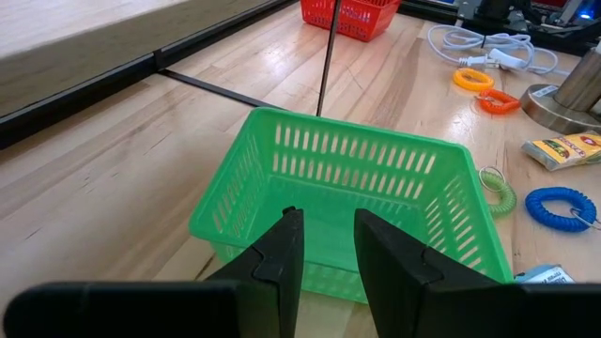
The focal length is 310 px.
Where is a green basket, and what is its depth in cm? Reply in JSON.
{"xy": [320, 164], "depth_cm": 23.7}
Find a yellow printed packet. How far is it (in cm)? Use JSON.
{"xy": [564, 151], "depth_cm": 28.9}
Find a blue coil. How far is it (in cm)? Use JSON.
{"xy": [568, 224], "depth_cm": 23.8}
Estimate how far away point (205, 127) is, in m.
0.298
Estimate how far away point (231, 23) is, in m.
0.480
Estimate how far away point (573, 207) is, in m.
0.258
